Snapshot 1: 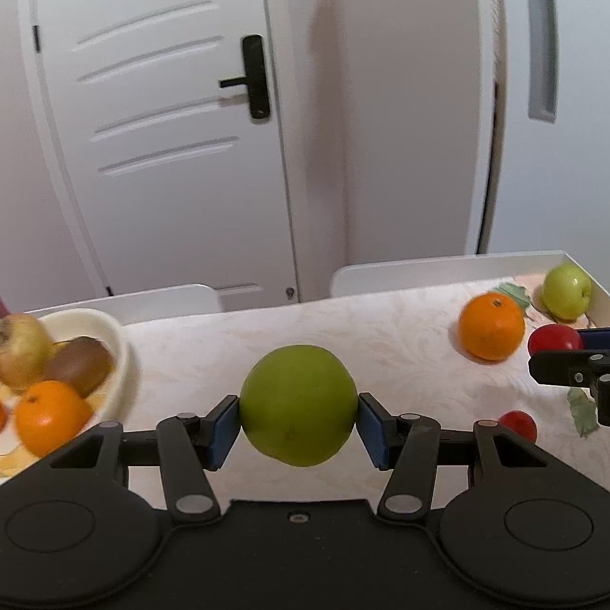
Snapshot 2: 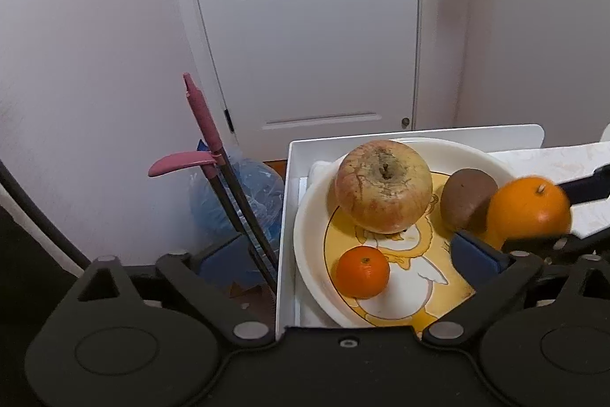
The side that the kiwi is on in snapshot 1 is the left.
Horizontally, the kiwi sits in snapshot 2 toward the right.
